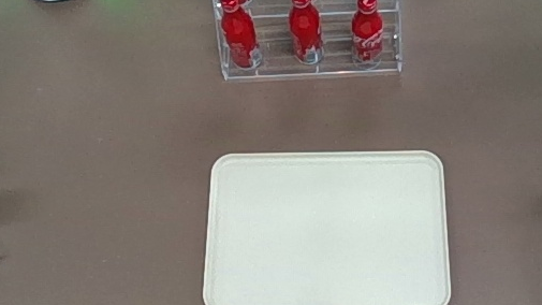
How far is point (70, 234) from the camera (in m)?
1.136
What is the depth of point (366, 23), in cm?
109.6
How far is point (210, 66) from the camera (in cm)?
124.6
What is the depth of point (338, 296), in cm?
107.1
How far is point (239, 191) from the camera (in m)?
1.144
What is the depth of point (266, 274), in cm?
108.9
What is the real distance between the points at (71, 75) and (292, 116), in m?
0.403
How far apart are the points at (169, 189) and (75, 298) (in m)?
0.220
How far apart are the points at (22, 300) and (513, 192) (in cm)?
78.6
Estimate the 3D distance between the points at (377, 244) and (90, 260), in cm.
45.1
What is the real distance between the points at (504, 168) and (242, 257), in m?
0.444
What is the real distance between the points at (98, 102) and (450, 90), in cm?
60.6
